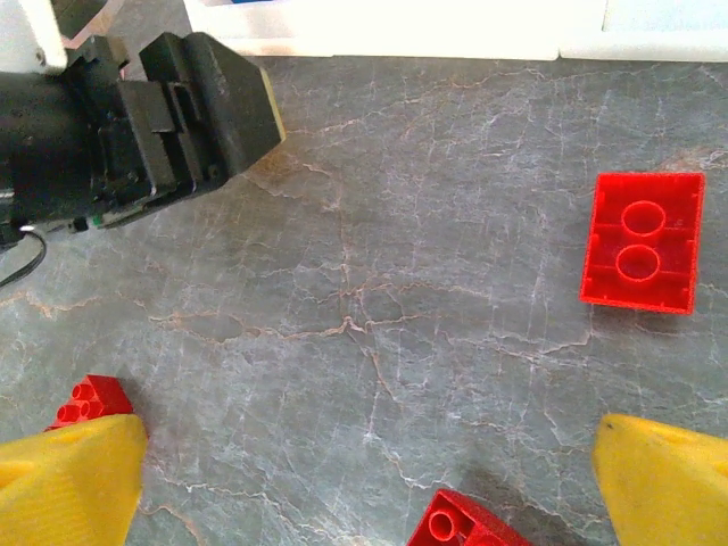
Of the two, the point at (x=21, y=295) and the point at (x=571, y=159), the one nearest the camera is the point at (x=571, y=159).
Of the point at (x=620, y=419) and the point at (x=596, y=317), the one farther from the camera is the point at (x=596, y=317).
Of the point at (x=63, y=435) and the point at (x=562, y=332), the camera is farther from the point at (x=562, y=332).
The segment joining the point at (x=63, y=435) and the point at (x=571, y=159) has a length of twenty centimetres.
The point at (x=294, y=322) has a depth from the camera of twenty-three centimetres.
